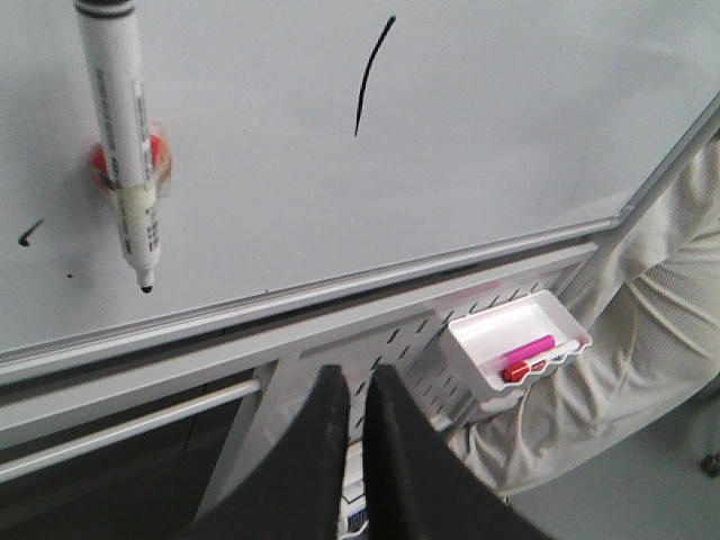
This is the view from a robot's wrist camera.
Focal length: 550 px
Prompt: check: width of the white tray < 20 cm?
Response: Yes

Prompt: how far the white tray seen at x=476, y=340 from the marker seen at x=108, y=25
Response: 51.7 cm

